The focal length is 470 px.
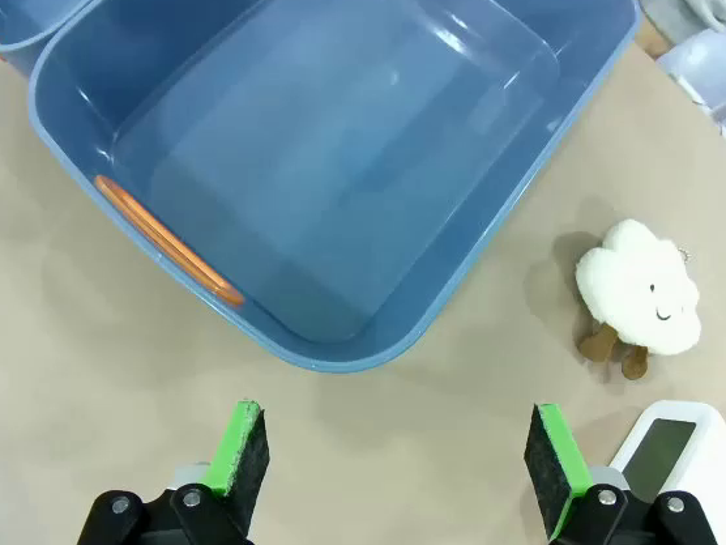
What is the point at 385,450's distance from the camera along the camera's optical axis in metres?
0.242

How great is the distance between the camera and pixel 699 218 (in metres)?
0.293

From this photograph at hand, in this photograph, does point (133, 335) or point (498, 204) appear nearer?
point (498, 204)

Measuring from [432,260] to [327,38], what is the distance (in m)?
0.159

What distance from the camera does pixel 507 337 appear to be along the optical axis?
0.260 meters

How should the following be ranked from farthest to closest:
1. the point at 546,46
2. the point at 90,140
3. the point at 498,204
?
the point at 546,46 > the point at 90,140 > the point at 498,204

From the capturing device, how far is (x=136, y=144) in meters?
0.243

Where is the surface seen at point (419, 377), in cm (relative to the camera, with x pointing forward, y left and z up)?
(25.1, -3.1, -5.7)

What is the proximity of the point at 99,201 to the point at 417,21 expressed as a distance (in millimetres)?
228

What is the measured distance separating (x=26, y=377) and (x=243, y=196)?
169mm

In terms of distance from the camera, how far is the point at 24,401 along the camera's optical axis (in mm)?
220

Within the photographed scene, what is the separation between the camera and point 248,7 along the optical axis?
0.858 ft

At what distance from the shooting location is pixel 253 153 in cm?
25.2

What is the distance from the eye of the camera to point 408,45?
10.82 inches

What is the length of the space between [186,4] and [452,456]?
0.288 meters

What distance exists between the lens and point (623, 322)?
0.240 m

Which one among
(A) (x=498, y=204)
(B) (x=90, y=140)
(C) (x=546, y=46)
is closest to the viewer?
(A) (x=498, y=204)

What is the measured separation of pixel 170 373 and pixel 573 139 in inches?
11.33

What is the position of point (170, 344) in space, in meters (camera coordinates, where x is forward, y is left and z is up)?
(0.238, 0.104, -0.038)

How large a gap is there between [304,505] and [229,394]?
0.072 m

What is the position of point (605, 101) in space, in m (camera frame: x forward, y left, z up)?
(0.297, -0.175, 0.126)

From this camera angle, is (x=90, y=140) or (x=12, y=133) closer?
(x=90, y=140)

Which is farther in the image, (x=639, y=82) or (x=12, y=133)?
(x=639, y=82)
